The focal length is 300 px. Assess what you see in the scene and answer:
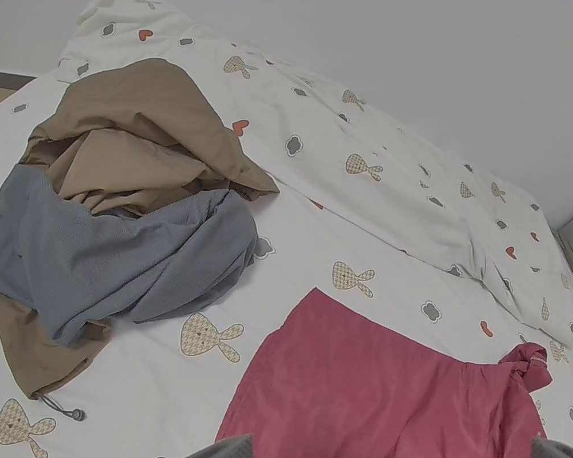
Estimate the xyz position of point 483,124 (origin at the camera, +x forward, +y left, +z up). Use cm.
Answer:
(86.3, -63.8, 39.6)

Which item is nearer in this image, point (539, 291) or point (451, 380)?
point (451, 380)

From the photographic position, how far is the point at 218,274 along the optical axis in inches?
14.88

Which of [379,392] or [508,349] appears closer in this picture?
[379,392]

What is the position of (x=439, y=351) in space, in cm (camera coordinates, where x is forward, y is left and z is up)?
(43.2, -25.8, -20.9)

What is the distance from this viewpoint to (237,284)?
44.0 cm

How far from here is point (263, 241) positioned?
0.509 metres

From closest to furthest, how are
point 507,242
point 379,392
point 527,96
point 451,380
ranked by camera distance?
point 379,392
point 451,380
point 507,242
point 527,96

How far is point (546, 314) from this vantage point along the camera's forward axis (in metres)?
0.505

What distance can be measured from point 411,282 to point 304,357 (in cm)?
28.5

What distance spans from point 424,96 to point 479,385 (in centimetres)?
87.6

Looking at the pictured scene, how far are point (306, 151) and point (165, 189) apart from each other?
354 mm

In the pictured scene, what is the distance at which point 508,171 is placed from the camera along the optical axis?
93.5cm

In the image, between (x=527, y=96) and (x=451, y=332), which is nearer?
(x=451, y=332)

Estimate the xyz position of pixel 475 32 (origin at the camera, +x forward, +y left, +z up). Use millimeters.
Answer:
(705, -496, 626)

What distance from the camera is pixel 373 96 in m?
0.924

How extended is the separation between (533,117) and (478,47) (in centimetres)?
32.4

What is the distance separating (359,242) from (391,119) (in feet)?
1.807

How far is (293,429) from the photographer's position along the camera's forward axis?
302 millimetres

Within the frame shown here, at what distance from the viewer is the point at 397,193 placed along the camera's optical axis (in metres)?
0.604

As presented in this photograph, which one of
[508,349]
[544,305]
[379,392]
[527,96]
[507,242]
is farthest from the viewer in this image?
[527,96]

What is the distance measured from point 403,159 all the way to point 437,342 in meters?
0.521

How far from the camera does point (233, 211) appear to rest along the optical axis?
0.409 m
